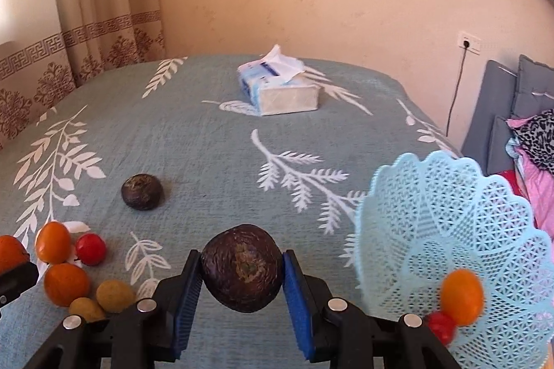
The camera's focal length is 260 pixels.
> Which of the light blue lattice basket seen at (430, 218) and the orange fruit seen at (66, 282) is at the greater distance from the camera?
the light blue lattice basket
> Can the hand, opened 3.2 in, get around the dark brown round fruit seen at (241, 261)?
yes
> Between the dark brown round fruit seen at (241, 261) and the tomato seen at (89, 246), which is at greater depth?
the tomato
